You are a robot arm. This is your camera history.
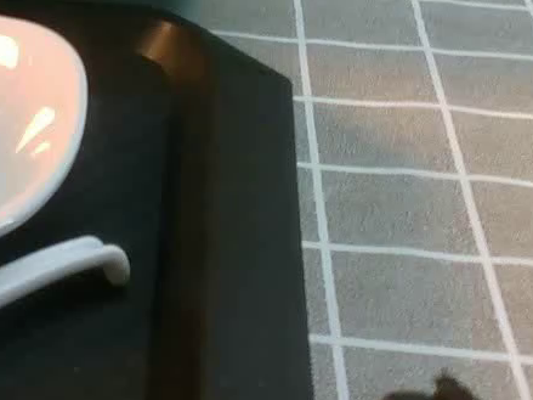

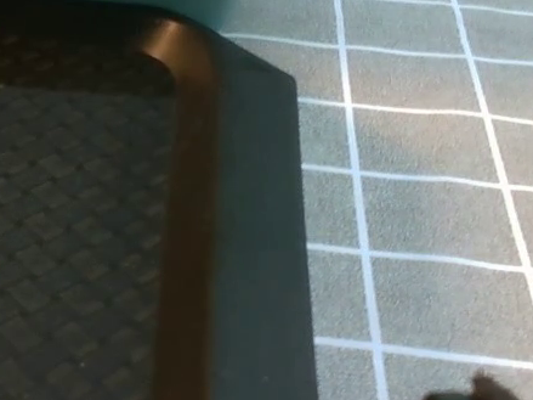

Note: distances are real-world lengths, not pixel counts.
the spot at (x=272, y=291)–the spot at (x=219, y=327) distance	1.9 cm
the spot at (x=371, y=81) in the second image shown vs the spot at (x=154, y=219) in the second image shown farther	the spot at (x=371, y=81) in the second image shown
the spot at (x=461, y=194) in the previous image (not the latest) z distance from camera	37.1 cm
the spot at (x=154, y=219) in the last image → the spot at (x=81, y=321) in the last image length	4.9 cm
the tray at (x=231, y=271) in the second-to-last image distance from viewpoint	28.8 cm
